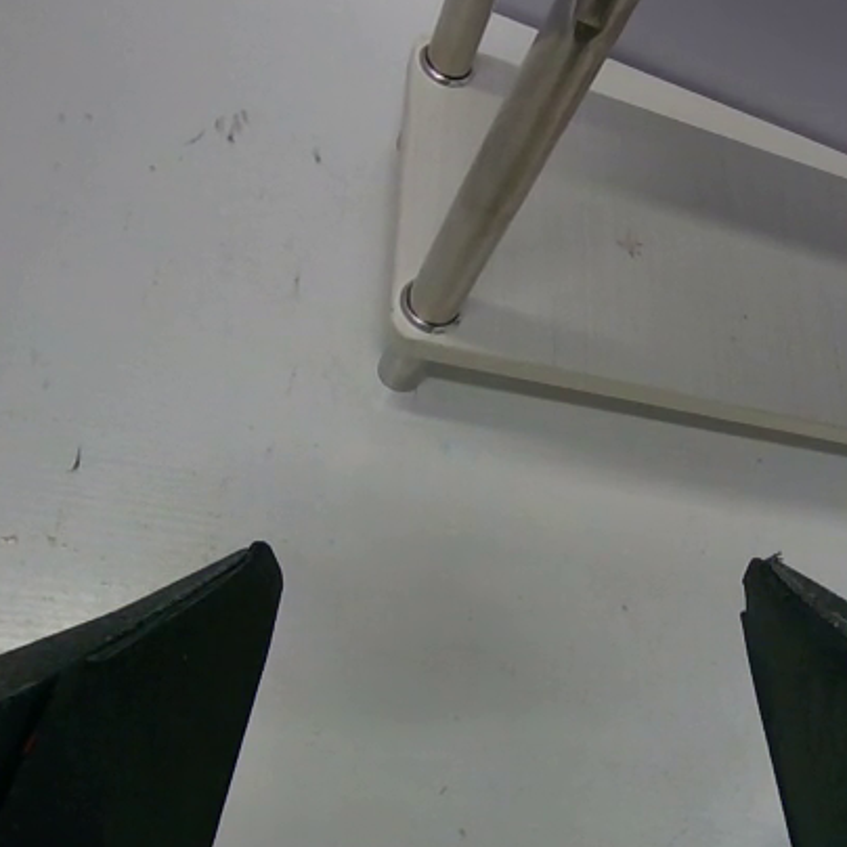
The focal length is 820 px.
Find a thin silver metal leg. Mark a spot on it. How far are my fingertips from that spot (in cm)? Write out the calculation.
Where the fingertips would meet: at (507, 572), depth ≈ 14.9 cm
Thin silver metal leg: at (592, 9), depth ≈ 23.6 cm
Ahead = object depth - fingertip depth = 23.6 - 14.9 = 8.7 cm
Right of the fingertips ≈ 2.1 cm
Down from the fingertips ≈ -15.3 cm
Total distance = √(ahead² + right² + down²) = √(8.7² + 2.1² + (-15.3)²) = 17.7 cm
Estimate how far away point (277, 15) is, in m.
0.498
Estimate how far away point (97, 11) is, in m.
0.450
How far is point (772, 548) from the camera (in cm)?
50.1
